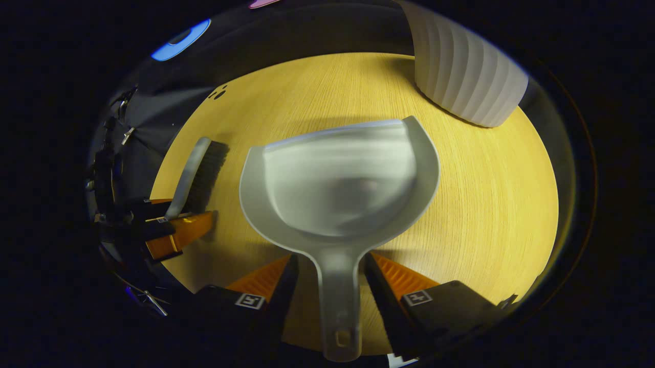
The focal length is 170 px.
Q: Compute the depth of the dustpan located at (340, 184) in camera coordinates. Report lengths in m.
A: approx. 0.167 metres
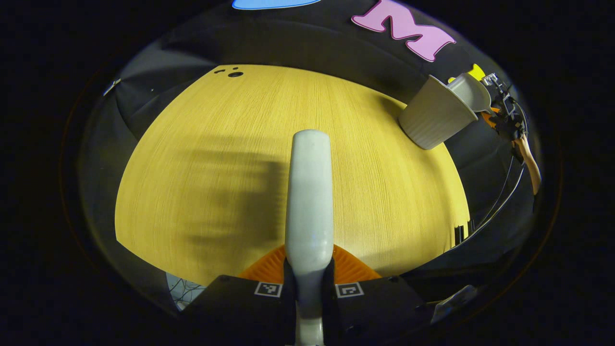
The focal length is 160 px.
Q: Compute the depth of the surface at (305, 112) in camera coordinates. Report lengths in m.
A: approx. 0.321 metres
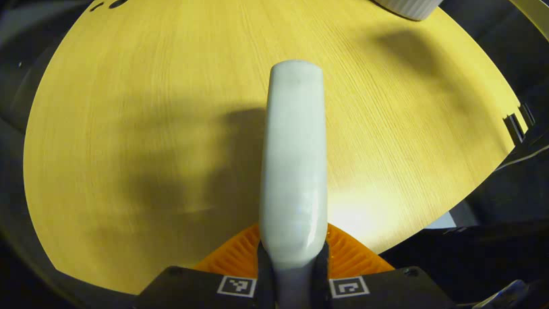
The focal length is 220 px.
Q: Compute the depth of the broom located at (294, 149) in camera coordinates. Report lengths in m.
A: approx. 0.100 metres
